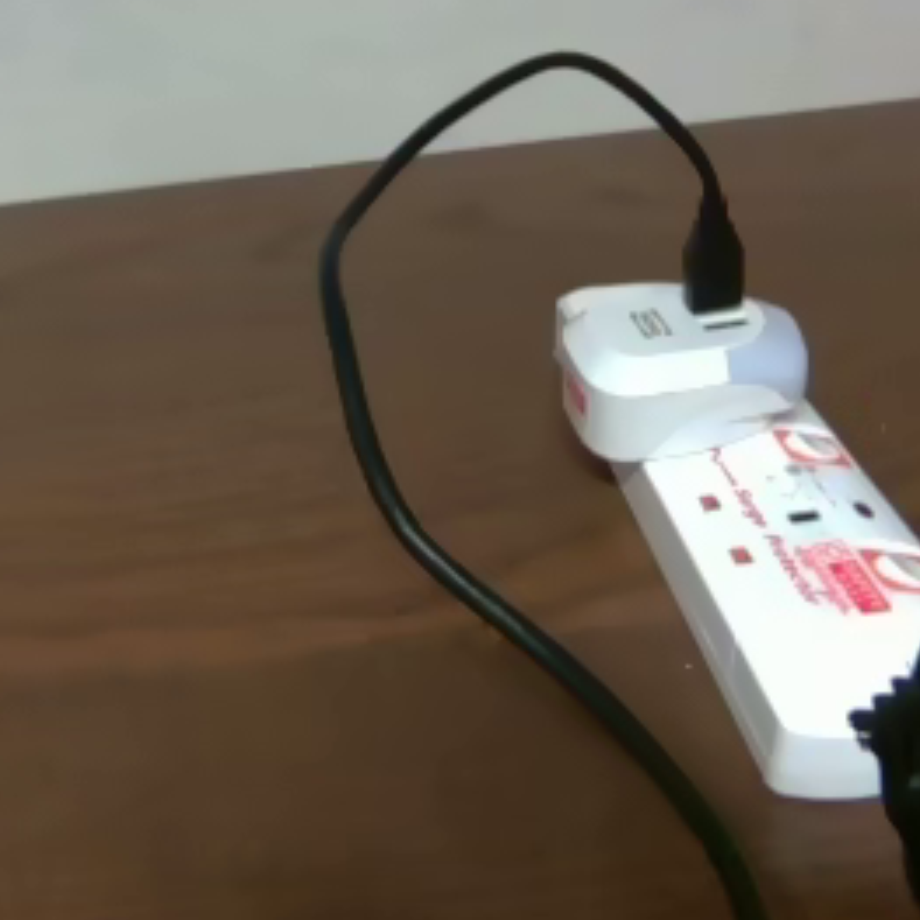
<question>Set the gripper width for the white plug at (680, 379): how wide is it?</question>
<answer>5.0 cm, roughly.</answer>
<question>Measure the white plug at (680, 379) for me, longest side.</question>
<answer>I'd guess 7.2 cm.</answer>
